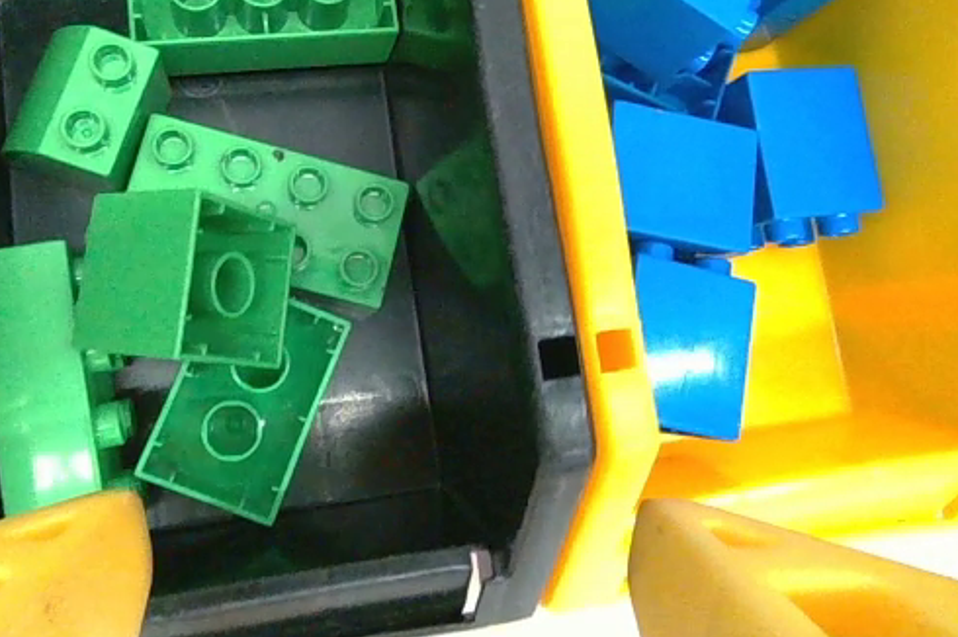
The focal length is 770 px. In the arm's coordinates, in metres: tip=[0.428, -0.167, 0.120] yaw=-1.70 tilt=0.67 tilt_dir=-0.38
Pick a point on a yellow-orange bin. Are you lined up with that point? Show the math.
Yellow-orange bin: at (886, 370)
Where the gripper would land if lowered straight down: (309, 469)
Gap right in the image ≈ 0.151 m
Gap up in the image ≈ 0.026 m
Image right, in the arm's axes = (cos(yaw), sin(yaw)) = (cos(-1.70), sin(-1.70)) = (-0.129, -0.992)
Image up, in the arm's axes = (-sin(yaw), cos(yaw)) = (0.992, -0.129)
Move = gap right × image right + gap up × image up = 0.151 × (-0.129, -0.992) + 0.026 × (0.992, -0.129) = (0.006, -0.153) m
New position = tip + move = (0.428, -0.167) + (0.006, -0.153) = (0.434, -0.320) m
Length of the move = √(0.006² + (-0.153)²) = 0.153 m
Lined up (within 0.02 m)? 0.153 ≥ 0.02, so no
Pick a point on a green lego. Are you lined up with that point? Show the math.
Green lego: at (229, 434)
Where the gripper would land if lowered straight down: (309, 469)
Gap right in the image ≈ -0.020 m
Gap up in the image ≈ 0.008 m
Image right, in the arm's axes = (cos(yaw), sin(yaw)) = (cos(-1.70), sin(-1.70)) = (-0.129, -0.992)
Image up, in the arm's axes = (-sin(yaw), cos(yaw)) = (0.992, -0.129)
Move = gap right × image right + gap up × image up = -0.020 × (-0.129, -0.992) + 0.008 × (0.992, -0.129) = (0.011, 0.019) m
New position = tip + move = (0.428, -0.167) + (0.011, 0.019) = (0.439, -0.148) m
Length of the move = √(0.011² + 0.019²) = 0.022 m
Lined up (within 0.02 m)? 0.022 ≥ 0.02, so no
